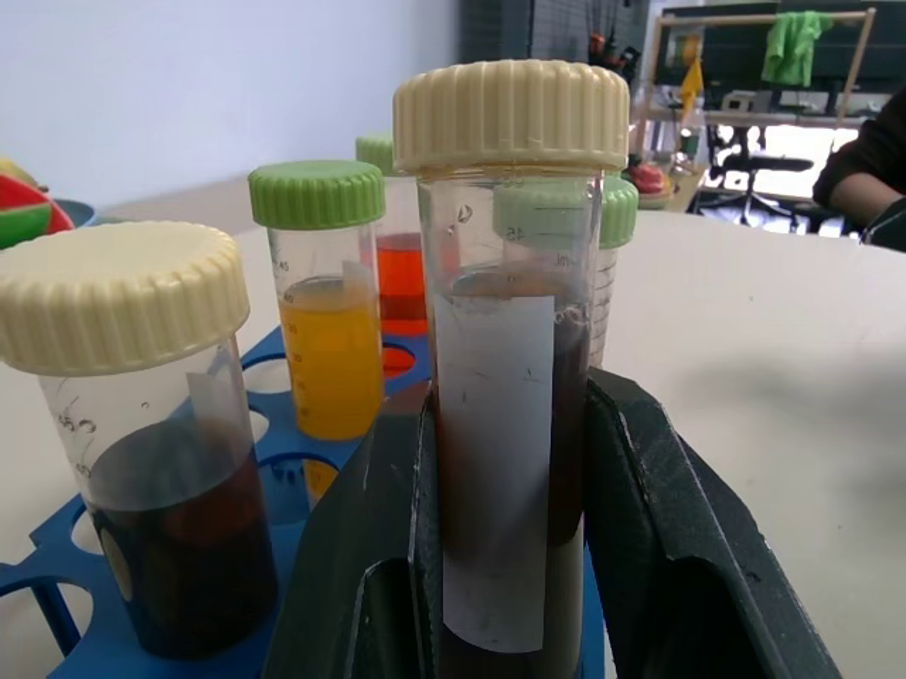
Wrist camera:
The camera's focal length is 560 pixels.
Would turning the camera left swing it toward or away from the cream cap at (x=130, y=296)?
toward

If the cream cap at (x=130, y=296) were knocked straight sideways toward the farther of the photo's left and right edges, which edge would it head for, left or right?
right

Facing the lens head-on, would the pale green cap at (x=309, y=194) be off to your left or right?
right

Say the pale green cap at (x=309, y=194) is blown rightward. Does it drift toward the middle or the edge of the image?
the middle

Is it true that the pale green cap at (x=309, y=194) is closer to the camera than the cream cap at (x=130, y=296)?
no

